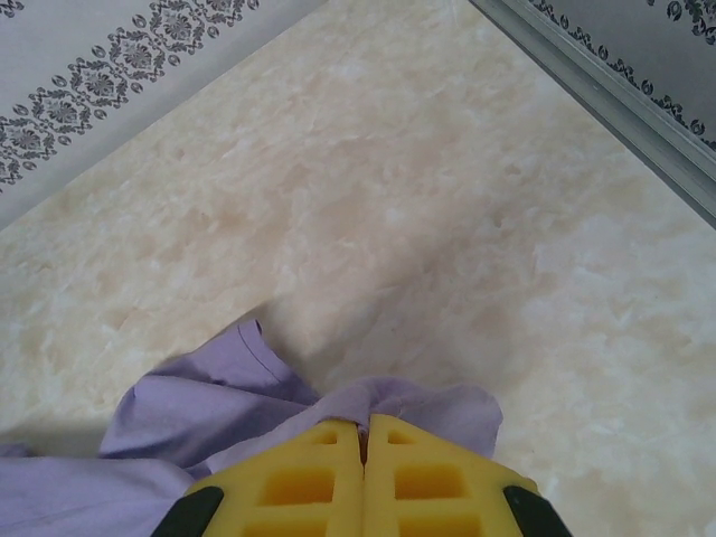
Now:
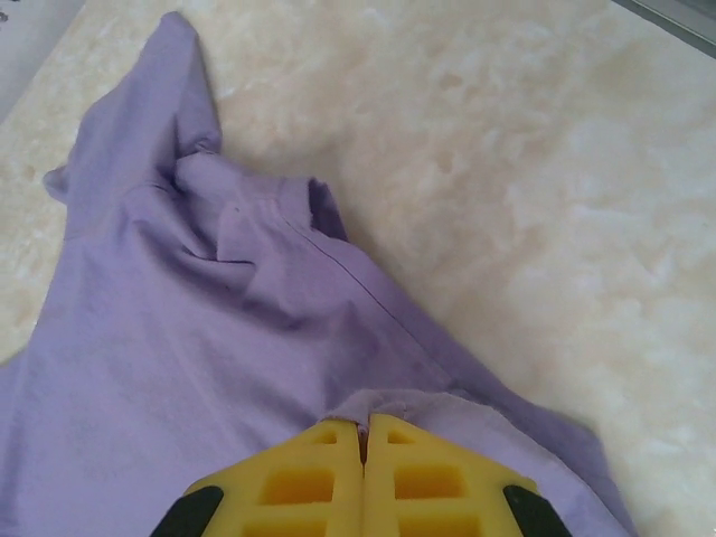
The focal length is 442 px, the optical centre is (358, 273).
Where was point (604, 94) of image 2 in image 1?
[611, 203]
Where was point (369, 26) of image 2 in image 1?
[466, 121]
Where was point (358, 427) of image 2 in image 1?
on the gripper
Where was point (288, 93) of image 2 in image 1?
[397, 149]
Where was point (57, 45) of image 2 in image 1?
[227, 71]
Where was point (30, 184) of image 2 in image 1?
[177, 161]
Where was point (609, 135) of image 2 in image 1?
[608, 228]
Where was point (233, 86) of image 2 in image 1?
[358, 134]
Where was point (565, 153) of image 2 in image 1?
[578, 233]
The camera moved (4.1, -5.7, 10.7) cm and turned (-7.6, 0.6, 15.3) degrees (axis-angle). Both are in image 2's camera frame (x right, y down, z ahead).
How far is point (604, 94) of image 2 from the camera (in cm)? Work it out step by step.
In image 1: (611, 203)
Lens distortion: small
With the camera's turn undone = (611, 203) rotated by (7.6, -0.6, -15.3) degrees = (579, 76)
Parallax in x = 579 - 604 = -25 px
Pixels from centre = 579 - 358 = 221 px
Depth = (focal length · move right - pixels from centre · move ahead) / parallax = (442 · 4.1 - 221 · 10.7) / (-25) = (1812.2 - 2364.7) / (-25) = -552.5 / (-25) = 22.1 cm
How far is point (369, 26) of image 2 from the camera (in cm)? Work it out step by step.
In image 1: (466, 121)
Lens distortion: small
With the camera's turn undone = (466, 121) rotated by (7.6, -0.6, -15.3) degrees = (413, 28)
Parallax in x = 413 - 369 = 44 px
Pixels from centre = 413 - 358 = 55 px
Depth = (focal length · move right - pixels from centre · move ahead) / parallax = (442 · 4.1 - 55 · 10.7) / 44 = (1812.2 - 588.5) / 44 = 1223.7 / 44 = 27.8 cm
